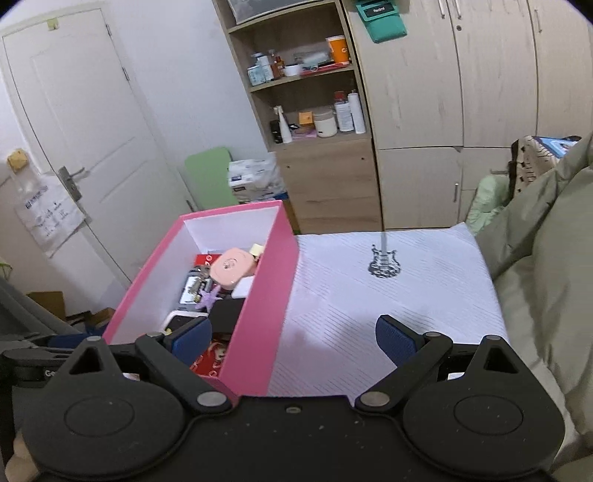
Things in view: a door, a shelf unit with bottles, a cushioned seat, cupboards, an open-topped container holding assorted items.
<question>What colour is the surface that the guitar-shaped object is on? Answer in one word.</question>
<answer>White</answer>
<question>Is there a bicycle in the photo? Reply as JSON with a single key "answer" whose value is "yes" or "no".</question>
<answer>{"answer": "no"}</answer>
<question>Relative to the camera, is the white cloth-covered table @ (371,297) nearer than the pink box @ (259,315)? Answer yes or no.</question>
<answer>No.</answer>
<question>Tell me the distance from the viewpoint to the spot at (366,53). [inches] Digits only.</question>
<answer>30.2</answer>
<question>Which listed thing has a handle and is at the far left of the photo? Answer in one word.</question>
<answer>Door</answer>
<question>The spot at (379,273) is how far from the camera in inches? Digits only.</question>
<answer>15.6</answer>
